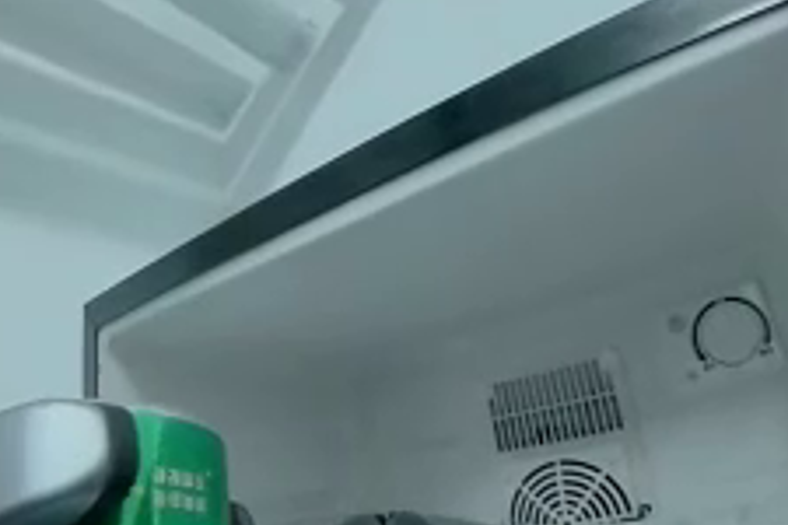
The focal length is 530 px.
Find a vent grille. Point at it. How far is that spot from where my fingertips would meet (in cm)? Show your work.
Where the fingertips would meet: pixel (355, 507), depth ≈ 10.7 cm
Vent grille: pixel (572, 404), depth ≈ 32.9 cm
Ahead = object depth - fingertip depth = 32.9 - 10.7 = 22.2 cm
Right of the fingertips ≈ 12.7 cm
Down from the fingertips ≈ 4.2 cm
Total distance = √(ahead² + right² + down²) = √(22.2² + 12.7² + 4.2²) = 25.9 cm
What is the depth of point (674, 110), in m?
0.148
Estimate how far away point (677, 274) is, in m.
0.301
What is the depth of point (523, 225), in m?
0.212
